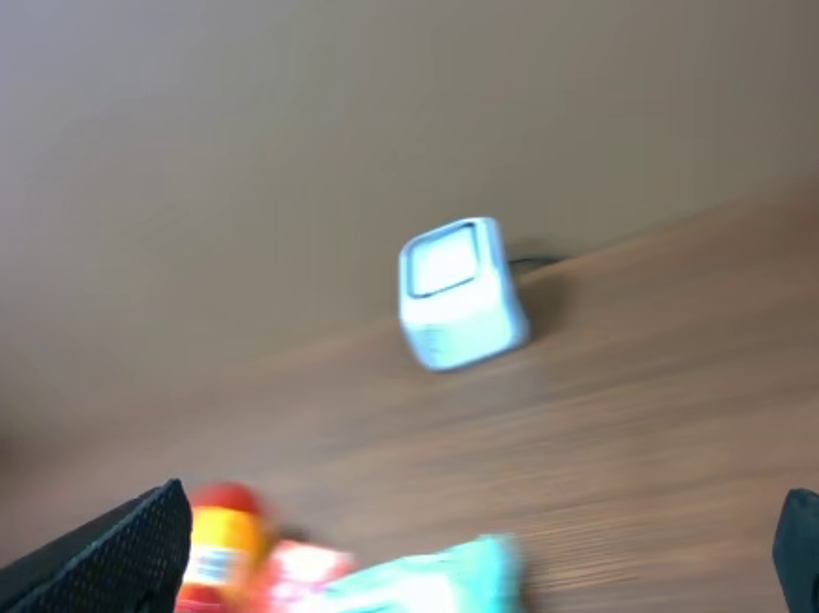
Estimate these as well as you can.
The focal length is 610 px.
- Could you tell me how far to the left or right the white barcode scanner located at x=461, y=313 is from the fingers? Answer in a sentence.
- Compared with the fingertips, the white barcode scanner located at x=461, y=313 sits off to the side by 0.8 in to the left.
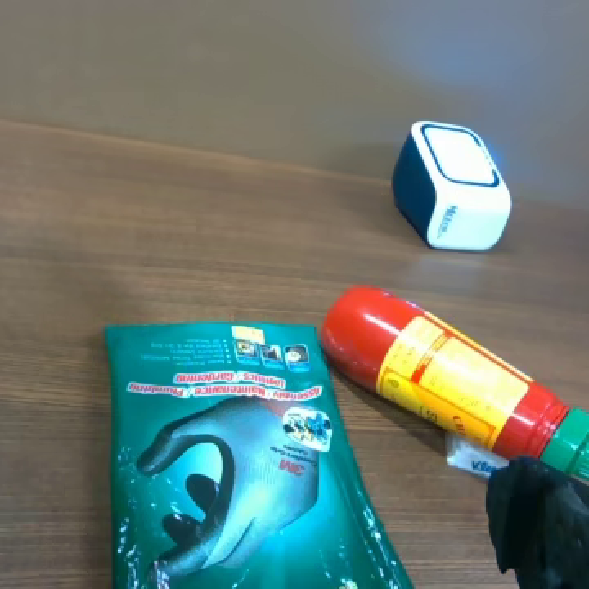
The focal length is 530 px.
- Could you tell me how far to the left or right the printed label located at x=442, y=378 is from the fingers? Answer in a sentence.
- Compared with the fingertips, the printed label located at x=442, y=378 sits off to the side by 4.2 in to the right.
